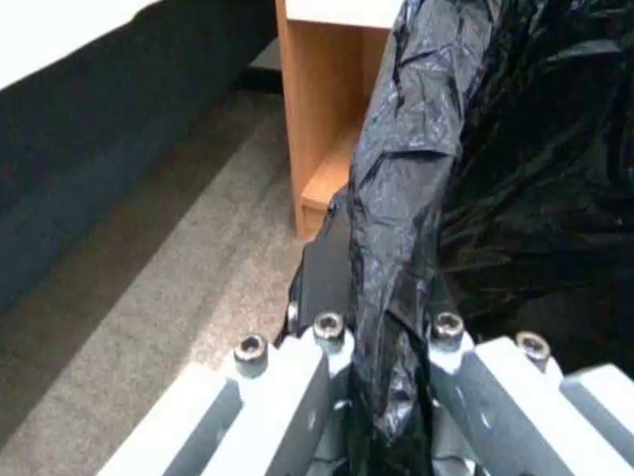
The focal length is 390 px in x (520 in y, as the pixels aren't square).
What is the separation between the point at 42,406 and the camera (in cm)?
51.2

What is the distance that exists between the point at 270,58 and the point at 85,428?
2.617ft

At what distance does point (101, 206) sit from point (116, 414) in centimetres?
20.5

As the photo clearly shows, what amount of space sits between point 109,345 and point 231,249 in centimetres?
21.1

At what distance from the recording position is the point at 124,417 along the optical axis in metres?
0.495

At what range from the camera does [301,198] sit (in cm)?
64.1

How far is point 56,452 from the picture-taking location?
47.3 cm

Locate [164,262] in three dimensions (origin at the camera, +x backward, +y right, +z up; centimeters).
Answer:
(-66.3, -25.8, -3.2)

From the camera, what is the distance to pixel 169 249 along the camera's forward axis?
0.682 meters

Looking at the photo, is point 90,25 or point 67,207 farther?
point 67,207

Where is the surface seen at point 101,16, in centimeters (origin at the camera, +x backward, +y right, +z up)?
(-32.4, -17.8, 13.7)

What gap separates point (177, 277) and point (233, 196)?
0.178m

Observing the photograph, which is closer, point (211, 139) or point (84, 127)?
point (84, 127)

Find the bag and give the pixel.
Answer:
[519,148]

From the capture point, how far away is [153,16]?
0.446 m

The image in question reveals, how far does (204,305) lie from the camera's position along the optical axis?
60.0 centimetres

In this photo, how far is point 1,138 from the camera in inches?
12.67

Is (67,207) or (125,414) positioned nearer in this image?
(67,207)
